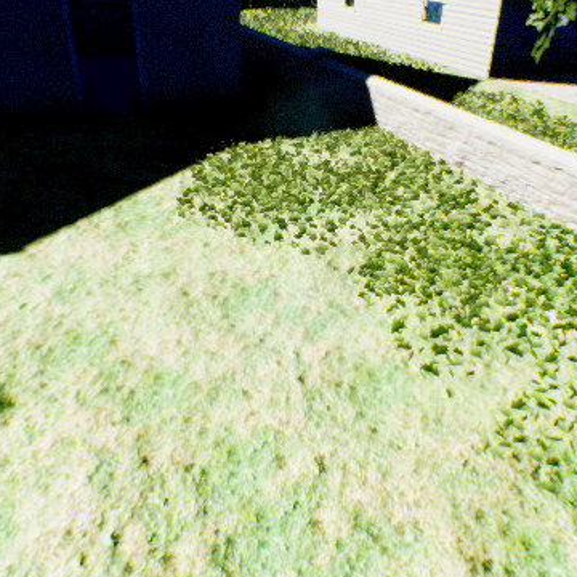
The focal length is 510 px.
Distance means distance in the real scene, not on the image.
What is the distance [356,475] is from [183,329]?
6.26 feet

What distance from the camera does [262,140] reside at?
854 centimetres

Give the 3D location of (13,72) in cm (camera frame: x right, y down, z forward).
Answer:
(-482, -380, 864)

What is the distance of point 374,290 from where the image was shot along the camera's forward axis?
4977mm

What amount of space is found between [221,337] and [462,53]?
40.7ft

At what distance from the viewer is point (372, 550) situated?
307 centimetres

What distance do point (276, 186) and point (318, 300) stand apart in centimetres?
253

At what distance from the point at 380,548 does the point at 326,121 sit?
7.80m

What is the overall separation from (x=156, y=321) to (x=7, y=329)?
1.23m

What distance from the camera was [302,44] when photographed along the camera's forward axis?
654 inches

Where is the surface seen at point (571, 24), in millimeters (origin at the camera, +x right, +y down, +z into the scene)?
(14023, -12992, 23129)

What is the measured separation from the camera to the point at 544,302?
4791mm

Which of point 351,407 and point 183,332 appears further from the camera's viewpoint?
point 183,332

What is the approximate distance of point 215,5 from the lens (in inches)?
363

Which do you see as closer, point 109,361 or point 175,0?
point 109,361

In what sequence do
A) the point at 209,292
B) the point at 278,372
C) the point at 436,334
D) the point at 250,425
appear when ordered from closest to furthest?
1. the point at 250,425
2. the point at 278,372
3. the point at 436,334
4. the point at 209,292

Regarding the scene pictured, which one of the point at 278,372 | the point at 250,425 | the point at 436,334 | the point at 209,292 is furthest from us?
the point at 209,292

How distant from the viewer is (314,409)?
385 cm

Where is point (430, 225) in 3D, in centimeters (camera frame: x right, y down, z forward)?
(171, -78, 605)

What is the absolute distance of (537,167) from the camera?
6.13 metres

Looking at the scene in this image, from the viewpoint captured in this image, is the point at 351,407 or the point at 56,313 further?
the point at 56,313

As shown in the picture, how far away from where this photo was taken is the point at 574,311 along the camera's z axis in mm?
4696

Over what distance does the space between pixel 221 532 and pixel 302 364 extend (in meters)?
1.38
